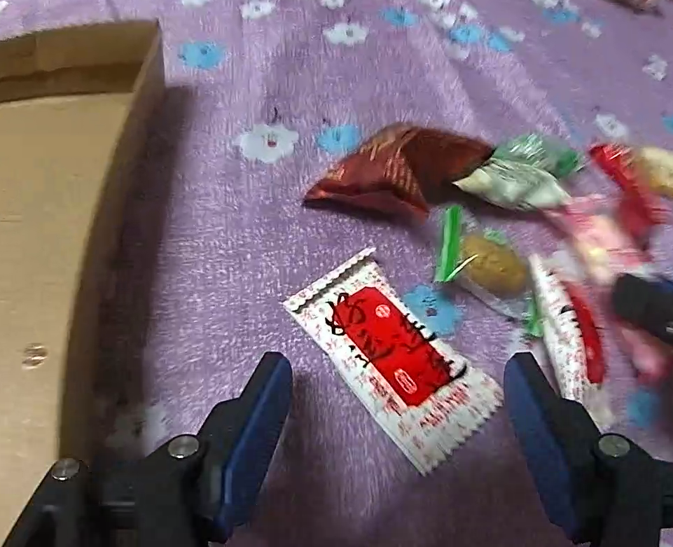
Which of these two is further from the camera: pixel 291,169, pixel 618,16? Format: JSON
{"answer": "pixel 618,16"}

So which is further, pixel 111,139 or pixel 460,426? Format: JSON
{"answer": "pixel 111,139"}

Distance, pixel 618,16 to pixel 111,139? Report lengths in inches. Format: JSON
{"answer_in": 19.3}

I want to know how far pixel 136,252 is from the camera. Report lengths in inches. Format: JSON
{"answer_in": 6.0}

From the viewpoint of this shot, is pixel 396,0 under 4.3 inches away? Format: JSON
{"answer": false}

I want to know how far pixel 462,523 is from the camera. Report lengths in inches. Format: JSON
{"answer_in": 4.7}

